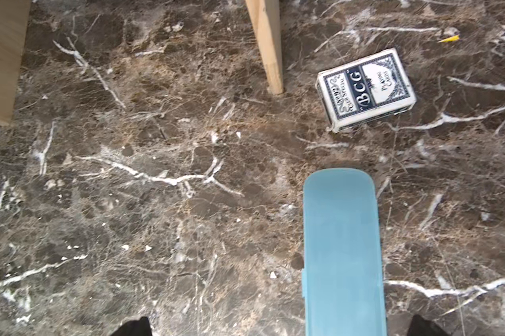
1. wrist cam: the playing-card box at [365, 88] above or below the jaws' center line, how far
Up 3.9 centimetres.
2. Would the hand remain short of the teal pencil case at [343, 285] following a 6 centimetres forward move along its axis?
Yes.
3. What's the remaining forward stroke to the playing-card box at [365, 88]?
24.3 centimetres.
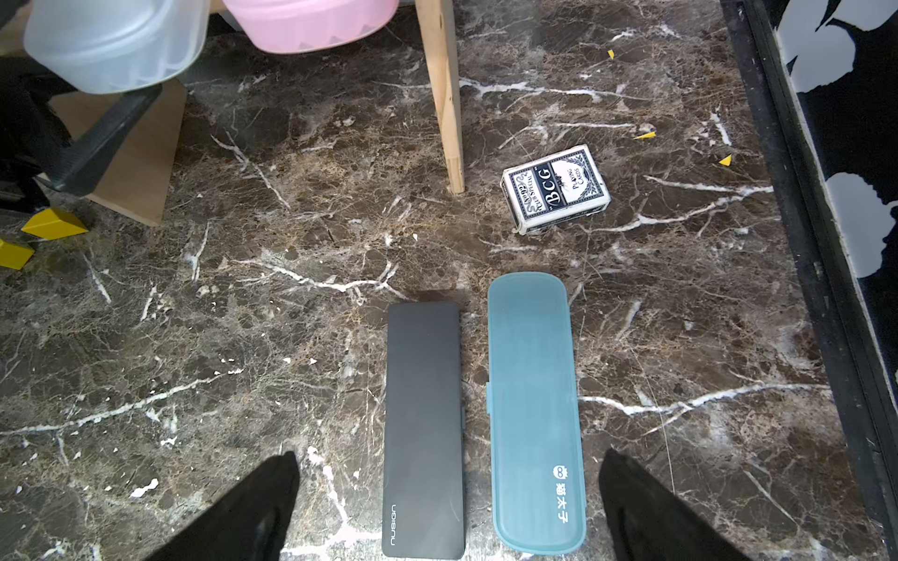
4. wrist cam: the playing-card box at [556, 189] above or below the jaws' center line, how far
Up 2.9 centimetres.
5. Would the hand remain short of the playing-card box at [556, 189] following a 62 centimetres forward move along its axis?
No.
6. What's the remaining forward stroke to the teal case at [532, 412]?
13.9 centimetres.
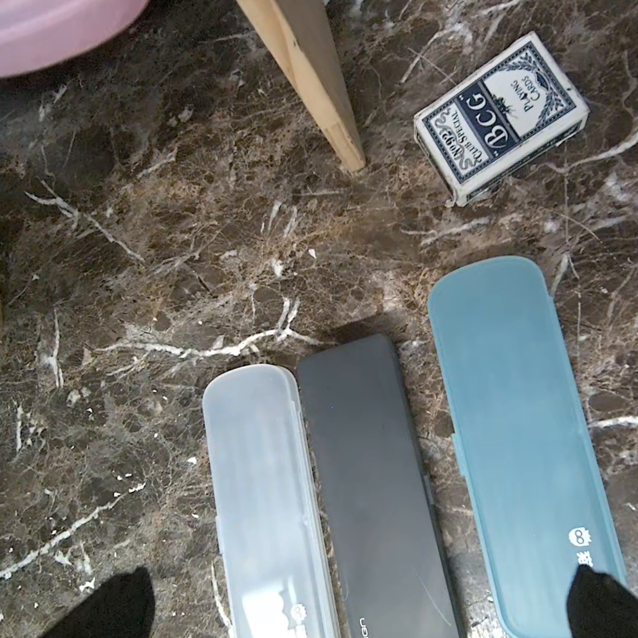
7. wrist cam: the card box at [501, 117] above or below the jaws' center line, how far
Up 8.5 centimetres.
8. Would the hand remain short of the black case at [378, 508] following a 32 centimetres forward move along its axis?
No.
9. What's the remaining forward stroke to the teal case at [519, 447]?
14.8 centimetres.
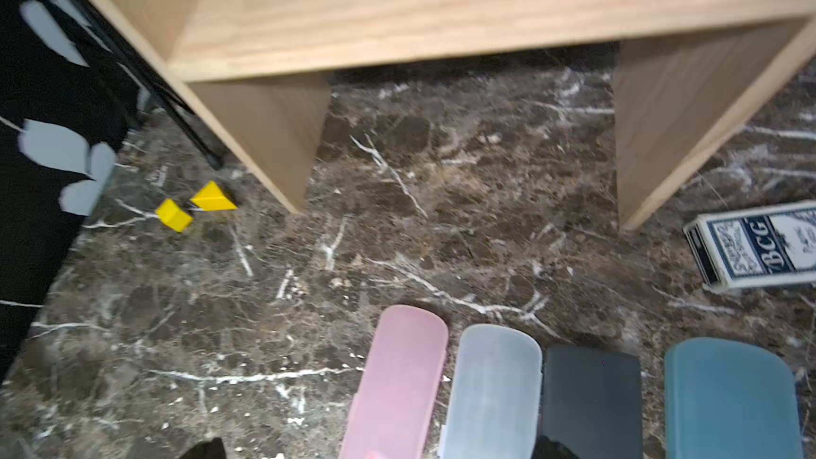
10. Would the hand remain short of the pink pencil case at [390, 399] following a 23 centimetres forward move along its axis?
No.
